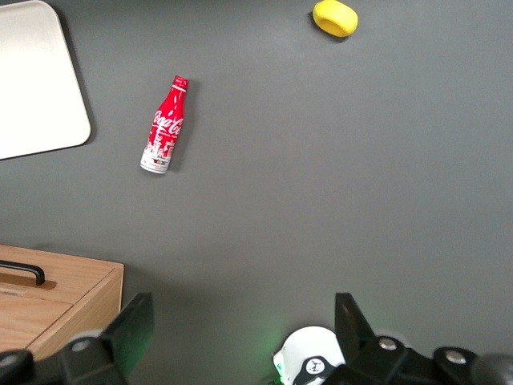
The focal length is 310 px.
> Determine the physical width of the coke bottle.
Roughly 5.2 centimetres.
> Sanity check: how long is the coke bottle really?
Roughly 18.8 centimetres.
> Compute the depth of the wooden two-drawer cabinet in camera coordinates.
Roughly 53.3 centimetres.
